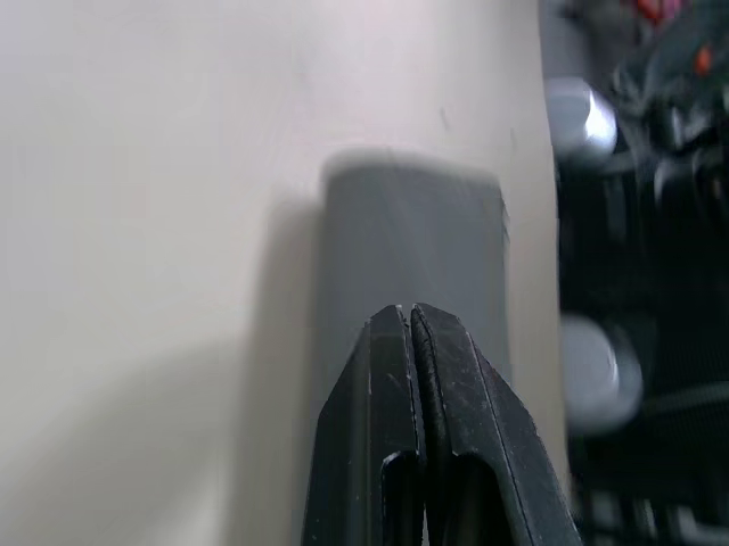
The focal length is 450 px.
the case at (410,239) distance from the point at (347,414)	9.2 cm
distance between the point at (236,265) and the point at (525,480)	9.4 cm
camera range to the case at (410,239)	14.8 cm
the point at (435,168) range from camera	16.5 cm
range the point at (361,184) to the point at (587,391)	24.6 cm
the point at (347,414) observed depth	6.4 cm
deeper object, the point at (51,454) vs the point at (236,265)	the point at (236,265)
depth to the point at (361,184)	14.9 cm
